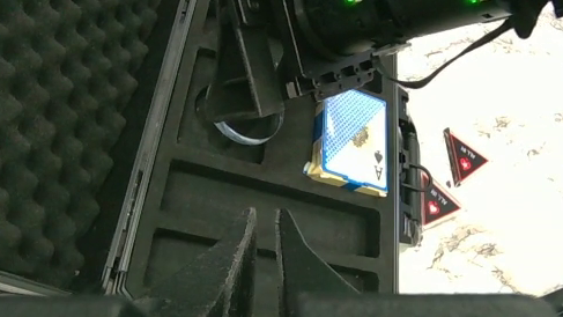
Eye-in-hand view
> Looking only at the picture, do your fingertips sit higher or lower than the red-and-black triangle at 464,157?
lower
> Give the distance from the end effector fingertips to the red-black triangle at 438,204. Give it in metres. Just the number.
0.360
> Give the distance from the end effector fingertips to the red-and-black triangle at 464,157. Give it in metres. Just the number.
0.418
